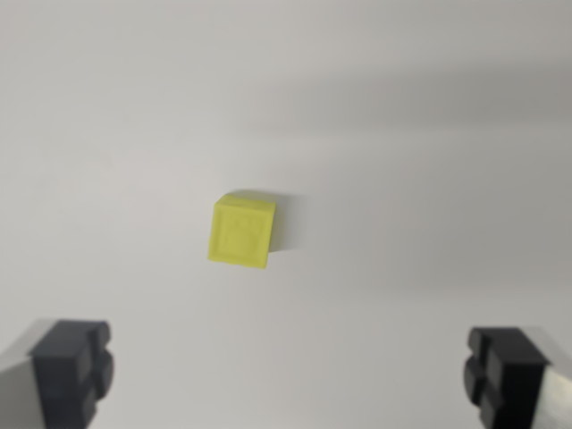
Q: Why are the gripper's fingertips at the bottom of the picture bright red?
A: The gripper's fingertips are not red; they are dark grey to black.
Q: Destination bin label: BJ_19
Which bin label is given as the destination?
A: The destination bin label is BJ_19.
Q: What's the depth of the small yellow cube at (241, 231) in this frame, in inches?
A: 16.3
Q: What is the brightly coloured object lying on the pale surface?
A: It is a cube-shaped block.
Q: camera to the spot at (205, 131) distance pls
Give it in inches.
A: 17.4
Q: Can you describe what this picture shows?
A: A small yellow-green cube sits on a plain, pale grey surface, with two dark gripper fingertips visible at the bottom corners.
